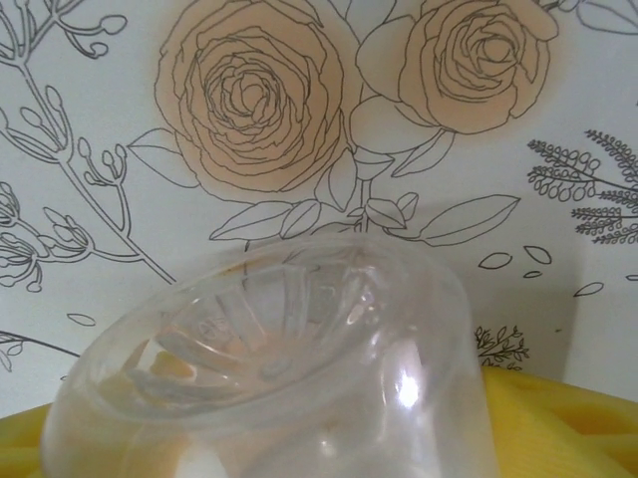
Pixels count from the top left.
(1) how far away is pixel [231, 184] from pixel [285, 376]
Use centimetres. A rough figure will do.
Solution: 4
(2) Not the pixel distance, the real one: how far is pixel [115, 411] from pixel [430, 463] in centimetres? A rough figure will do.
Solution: 6
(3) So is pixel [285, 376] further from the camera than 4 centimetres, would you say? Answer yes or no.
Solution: yes
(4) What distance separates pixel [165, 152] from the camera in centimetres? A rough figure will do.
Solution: 8
